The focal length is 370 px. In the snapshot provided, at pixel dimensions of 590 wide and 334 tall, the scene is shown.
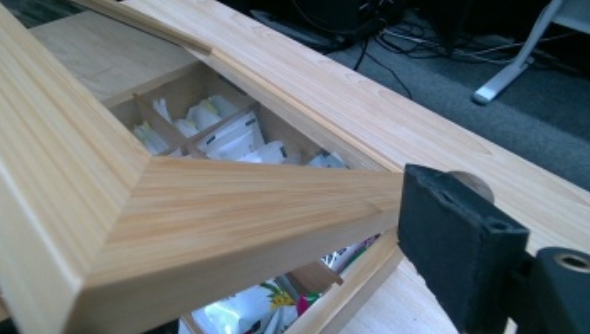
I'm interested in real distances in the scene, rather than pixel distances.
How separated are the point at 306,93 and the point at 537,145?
134.6cm

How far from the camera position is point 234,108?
30.9cm

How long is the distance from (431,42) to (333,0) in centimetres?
60.1

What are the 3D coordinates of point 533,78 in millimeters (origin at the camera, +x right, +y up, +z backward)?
(1096, 412, -1750)

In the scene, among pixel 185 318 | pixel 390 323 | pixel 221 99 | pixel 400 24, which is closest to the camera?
pixel 185 318

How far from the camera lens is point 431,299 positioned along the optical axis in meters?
0.271

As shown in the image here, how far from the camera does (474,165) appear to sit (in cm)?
37.3

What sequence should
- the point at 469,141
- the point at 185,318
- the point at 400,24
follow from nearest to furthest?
1. the point at 185,318
2. the point at 469,141
3. the point at 400,24

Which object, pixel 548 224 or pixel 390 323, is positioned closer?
pixel 390 323

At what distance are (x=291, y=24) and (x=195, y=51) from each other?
1.459 m

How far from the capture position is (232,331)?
0.586 feet

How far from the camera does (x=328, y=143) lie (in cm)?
26.3

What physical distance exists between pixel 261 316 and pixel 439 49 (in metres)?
1.904

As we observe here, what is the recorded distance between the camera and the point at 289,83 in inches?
17.20

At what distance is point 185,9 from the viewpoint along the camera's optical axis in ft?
1.775

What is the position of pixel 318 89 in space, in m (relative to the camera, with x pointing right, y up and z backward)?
(0.027, 0.091, -0.434)

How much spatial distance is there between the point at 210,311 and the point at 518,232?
15.4 cm

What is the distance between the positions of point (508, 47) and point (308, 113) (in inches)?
75.11

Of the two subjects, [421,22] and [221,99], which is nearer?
[221,99]

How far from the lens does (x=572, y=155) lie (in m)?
1.410

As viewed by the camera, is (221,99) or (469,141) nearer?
(221,99)

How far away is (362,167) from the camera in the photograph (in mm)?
251

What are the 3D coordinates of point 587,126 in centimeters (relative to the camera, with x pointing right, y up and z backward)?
(116.4, 16.2, -153.2)
